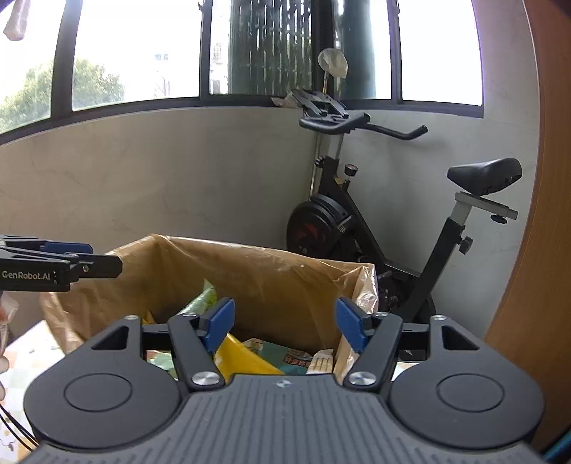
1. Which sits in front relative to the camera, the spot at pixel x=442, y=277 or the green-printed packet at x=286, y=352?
The green-printed packet at x=286, y=352.
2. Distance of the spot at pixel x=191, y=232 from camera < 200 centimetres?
Yes.
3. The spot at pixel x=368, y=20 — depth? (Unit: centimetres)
Roughly 112.9 centimetres.
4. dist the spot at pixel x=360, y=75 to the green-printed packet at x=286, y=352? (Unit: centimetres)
Roughly 152.9 centimetres.
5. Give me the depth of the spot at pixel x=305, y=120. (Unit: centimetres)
Roughly 86.3 centimetres.
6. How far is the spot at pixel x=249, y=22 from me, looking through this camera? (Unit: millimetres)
Roughly 1207 millimetres.
